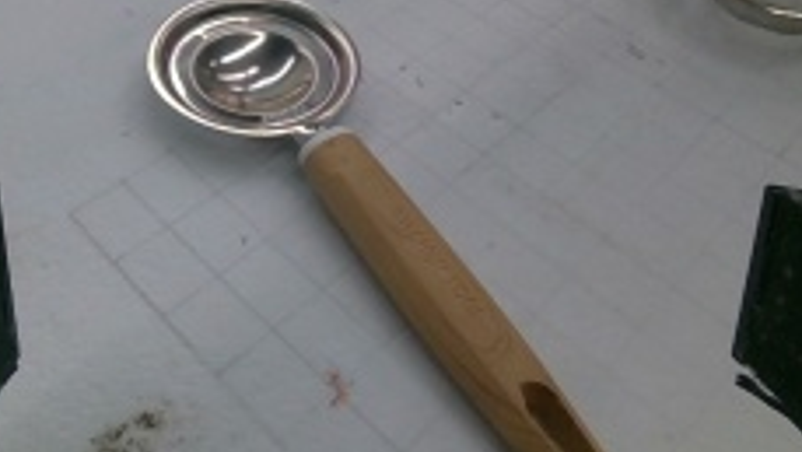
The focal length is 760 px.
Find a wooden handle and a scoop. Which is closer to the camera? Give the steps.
Wooden handle: at (439, 296), depth ≈ 20.1 cm
Scoop: at (253, 57), depth ≈ 26.6 cm
Compare the depths: 20.1 < 26.6
Closer to the camera: wooden handle
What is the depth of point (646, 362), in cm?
21.0
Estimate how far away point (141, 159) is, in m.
0.249
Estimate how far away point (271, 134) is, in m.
0.244
